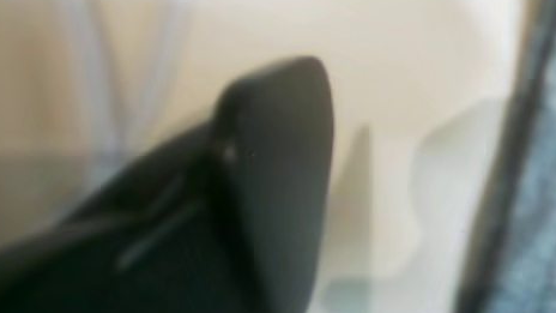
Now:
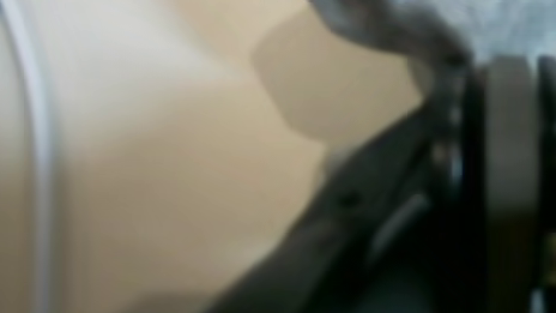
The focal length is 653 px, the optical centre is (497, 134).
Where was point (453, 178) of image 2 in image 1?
on the gripper
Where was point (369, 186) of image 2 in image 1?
on the gripper
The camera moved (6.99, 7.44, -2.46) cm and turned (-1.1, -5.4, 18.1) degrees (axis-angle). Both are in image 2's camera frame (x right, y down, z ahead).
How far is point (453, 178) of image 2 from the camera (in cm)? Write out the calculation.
In image 1: it moves with the camera, so can't triangulate
Estimated depth ≈ 9.6 cm
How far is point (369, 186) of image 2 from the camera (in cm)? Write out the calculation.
In image 1: it moves with the camera, so can't triangulate
Estimated depth ≈ 8.9 cm
